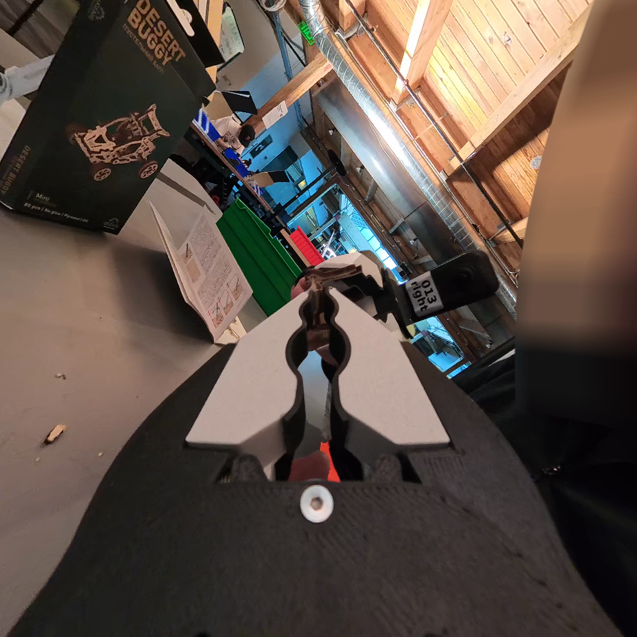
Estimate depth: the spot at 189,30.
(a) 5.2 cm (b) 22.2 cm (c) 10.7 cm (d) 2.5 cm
b

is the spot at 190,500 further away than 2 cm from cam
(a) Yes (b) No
a

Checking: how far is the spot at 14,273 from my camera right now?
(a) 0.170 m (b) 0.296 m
a

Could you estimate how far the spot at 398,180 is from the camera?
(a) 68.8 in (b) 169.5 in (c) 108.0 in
b

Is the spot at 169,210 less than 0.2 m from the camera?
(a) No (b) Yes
a

